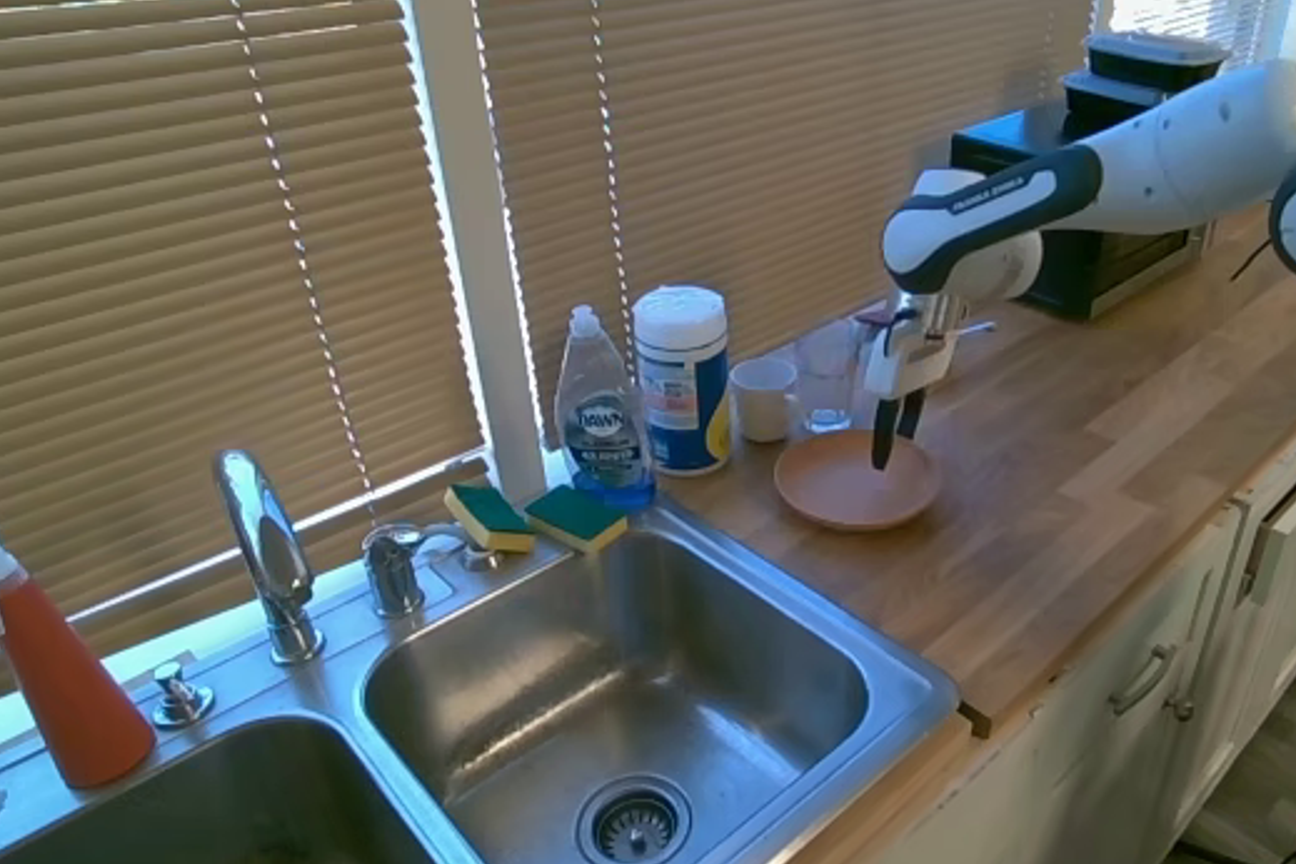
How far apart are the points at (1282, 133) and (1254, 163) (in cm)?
3.0
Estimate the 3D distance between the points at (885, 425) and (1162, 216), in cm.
40.1
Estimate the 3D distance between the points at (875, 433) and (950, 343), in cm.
16.4
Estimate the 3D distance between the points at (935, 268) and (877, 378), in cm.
16.3
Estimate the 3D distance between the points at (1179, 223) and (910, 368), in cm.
34.6
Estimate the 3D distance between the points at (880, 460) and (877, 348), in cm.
14.9
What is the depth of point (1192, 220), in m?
0.858
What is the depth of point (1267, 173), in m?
0.784
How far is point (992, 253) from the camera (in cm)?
100.5
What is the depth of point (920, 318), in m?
1.121
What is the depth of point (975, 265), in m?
0.998
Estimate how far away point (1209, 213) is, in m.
0.842
